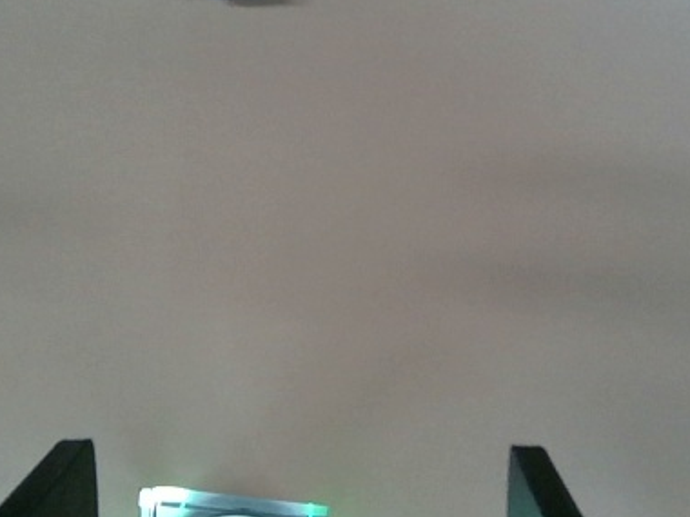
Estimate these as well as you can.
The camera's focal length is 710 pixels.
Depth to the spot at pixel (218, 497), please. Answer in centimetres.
About 74.5 cm.
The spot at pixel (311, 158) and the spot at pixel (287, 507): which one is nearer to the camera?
That's the spot at pixel (311, 158).
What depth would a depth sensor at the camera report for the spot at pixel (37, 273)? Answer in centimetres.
Looks like 64.1 cm.
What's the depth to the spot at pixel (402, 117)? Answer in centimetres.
The camera is 58.4 cm from the spot at pixel (402, 117).
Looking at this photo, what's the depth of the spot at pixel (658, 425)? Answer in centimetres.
About 71.1 cm from the camera.
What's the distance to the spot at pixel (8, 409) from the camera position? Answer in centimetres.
Depth: 70.0 cm.
